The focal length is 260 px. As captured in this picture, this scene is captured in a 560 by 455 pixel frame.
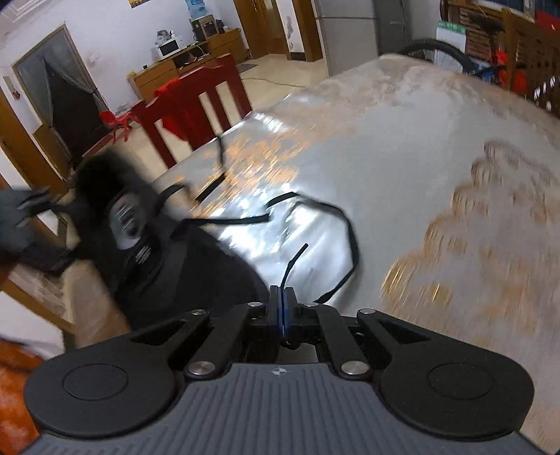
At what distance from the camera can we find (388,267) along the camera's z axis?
190 millimetres

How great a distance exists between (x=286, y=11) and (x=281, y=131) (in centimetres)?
329.3

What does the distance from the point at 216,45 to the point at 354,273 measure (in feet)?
13.551

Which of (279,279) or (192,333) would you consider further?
(279,279)

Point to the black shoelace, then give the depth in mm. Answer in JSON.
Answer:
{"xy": [353, 244], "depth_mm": 208}

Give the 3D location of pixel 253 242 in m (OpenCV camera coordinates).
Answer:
(-0.026, 0.012, 0.237)

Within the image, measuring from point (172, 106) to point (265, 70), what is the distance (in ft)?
9.075

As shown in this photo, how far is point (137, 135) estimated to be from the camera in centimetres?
273.4

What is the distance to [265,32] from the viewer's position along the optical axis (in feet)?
10.104

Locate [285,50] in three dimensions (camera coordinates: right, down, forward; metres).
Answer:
(0.053, -2.567, 3.094)

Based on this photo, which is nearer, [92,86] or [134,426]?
[134,426]

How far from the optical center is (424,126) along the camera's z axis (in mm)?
288

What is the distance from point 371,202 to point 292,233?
0.080 m

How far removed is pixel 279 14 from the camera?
2606 mm

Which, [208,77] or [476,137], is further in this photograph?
[208,77]

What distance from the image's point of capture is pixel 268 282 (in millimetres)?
207

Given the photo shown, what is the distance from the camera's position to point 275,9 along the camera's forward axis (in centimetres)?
260.4

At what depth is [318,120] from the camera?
13.47 inches
